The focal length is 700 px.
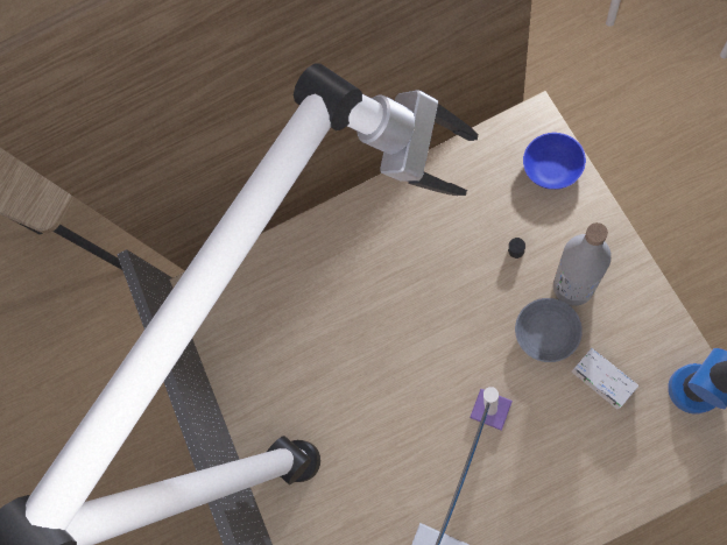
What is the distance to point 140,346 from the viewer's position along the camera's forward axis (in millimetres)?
689

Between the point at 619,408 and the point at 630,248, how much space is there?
301 mm

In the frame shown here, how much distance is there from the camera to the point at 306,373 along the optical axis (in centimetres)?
133.0

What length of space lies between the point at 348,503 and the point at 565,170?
2.453ft

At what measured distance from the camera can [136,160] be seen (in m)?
1.202

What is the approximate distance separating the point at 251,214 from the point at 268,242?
0.672 meters

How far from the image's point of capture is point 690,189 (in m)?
2.130

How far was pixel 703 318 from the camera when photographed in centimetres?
201.7

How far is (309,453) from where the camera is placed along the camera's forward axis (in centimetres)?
125.2

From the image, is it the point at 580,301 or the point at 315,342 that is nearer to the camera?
the point at 580,301

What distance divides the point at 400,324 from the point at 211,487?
527 mm

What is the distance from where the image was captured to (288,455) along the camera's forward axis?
1156mm

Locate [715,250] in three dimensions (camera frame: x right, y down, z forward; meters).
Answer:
(1.059, -0.065, 2.065)

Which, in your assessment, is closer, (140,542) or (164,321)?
(164,321)

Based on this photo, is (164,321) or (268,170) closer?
(164,321)

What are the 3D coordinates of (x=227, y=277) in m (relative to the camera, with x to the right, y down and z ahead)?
(-0.142, 0.006, 0.737)

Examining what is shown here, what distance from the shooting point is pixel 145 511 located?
0.766 meters
